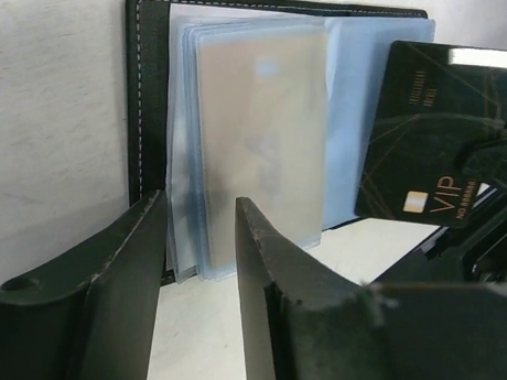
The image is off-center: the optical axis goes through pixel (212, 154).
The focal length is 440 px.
Prompt: Find x, y, z, in metres, such that the black VIP card is at the fingertip point plus (x, y, z) along the camera axes x right, y down, z forward.
Response: (0.106, -0.042, 0.036)

